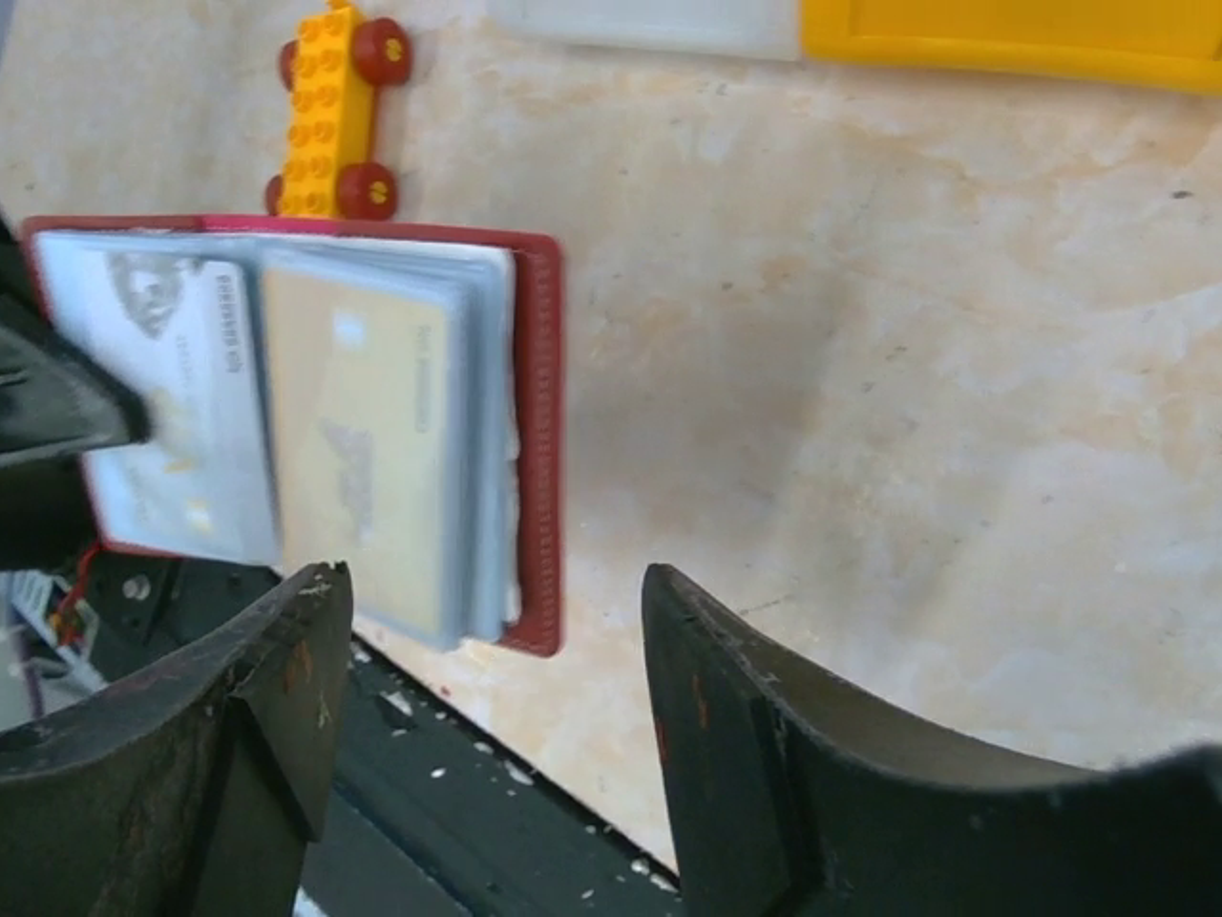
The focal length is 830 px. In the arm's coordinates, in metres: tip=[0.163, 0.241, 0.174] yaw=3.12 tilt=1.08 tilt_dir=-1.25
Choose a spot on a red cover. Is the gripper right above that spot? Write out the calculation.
Red cover: at (531, 635)
Spot straight below the gripper: (747, 568)
Error right in the picture ~ -0.019 m
Error up in the picture ~ -0.014 m
Picture right, in the arm's axes = (cos(yaw), sin(yaw)) = (cos(3.12), sin(3.12)) = (-1.000, 0.022)
Picture up, in the arm's axes = (-sin(yaw), cos(yaw)) = (-0.022, -1.000)
Move = error right * picture right + error up * picture up = -0.019 * (-1.000, 0.022) + (-0.014) * (-0.022, -1.000) = (0.019, 0.014) m
New position = tip + move = (0.163, 0.241) + (0.019, 0.014) = (0.182, 0.255) m
Length of the move = sqrt(0.019**2 + 0.014**2) = 0.024 m
Lined up (within 0.02 m)? 0.024 >= 0.02, so no
